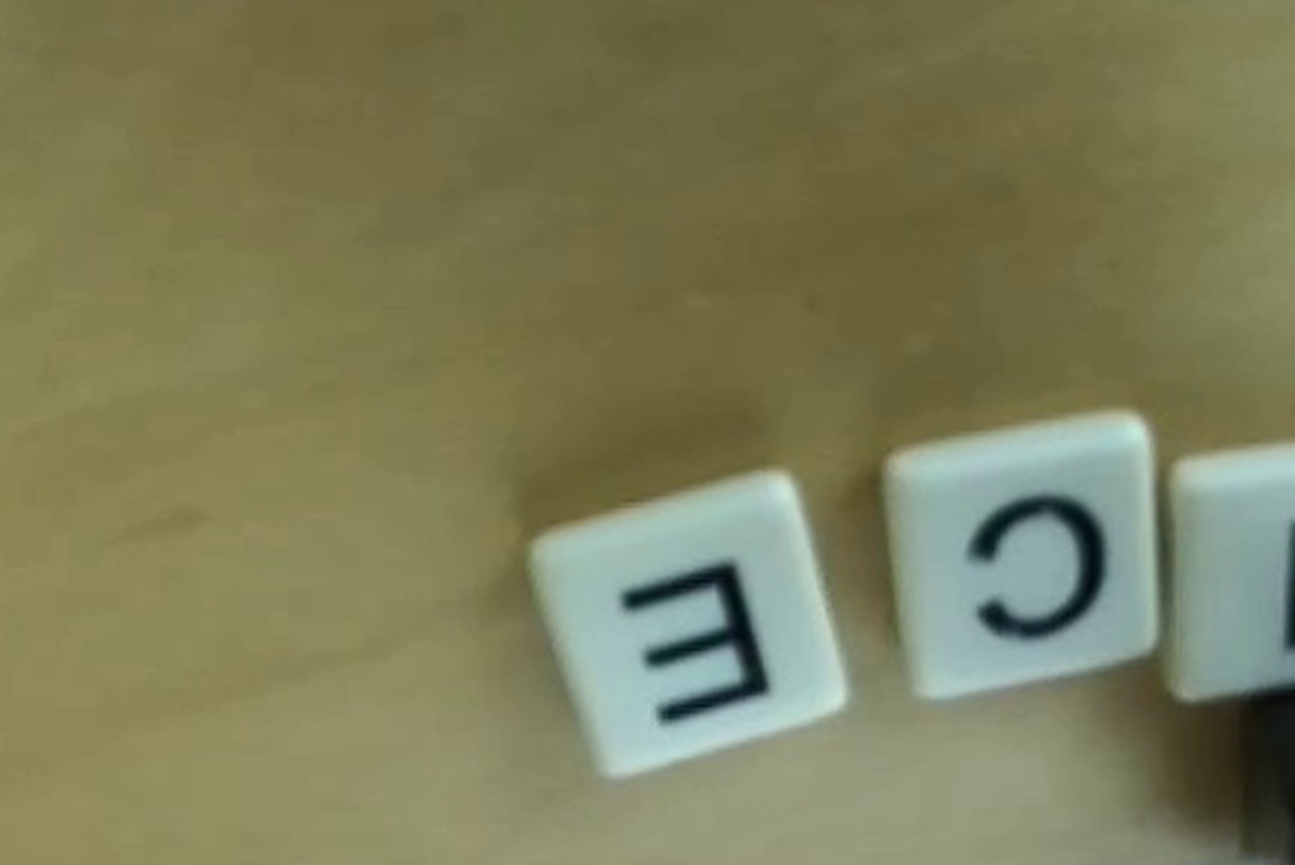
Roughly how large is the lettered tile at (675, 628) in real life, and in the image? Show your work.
Actual span ≈ 1.8 cm
Edges: (558, 662), (821, 587)
Apparent span = √((821 - 558)² + (662 - 587)²) = 273 px
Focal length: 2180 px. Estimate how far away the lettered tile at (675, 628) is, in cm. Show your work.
Depth = focal length · actual span / apparent span = 2180 · 1.8 / 273 = 14.4 cm
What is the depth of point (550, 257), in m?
0.137
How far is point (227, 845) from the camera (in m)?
0.151
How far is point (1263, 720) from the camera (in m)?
0.162
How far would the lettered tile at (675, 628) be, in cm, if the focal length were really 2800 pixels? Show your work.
Depth = focal length · actual span / apparent span = 2800 · 1.8 / 273 = 18.5 cm
